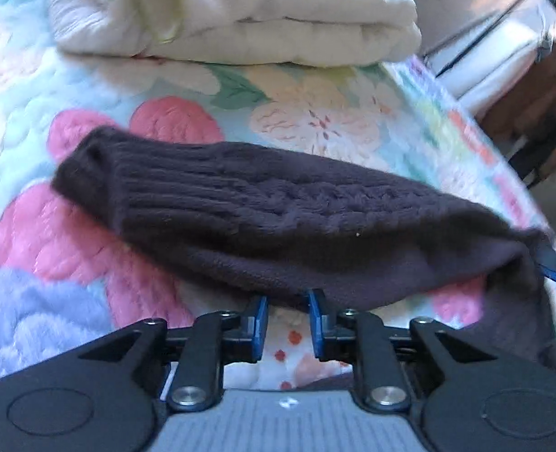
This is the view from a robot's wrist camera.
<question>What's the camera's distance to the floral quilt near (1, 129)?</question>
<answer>The depth is 14.1 centimetres.</answer>
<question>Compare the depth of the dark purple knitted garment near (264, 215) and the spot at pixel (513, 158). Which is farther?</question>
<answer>The spot at pixel (513, 158), I'd say.</answer>
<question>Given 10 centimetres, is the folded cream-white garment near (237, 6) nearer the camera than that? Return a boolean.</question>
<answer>false</answer>
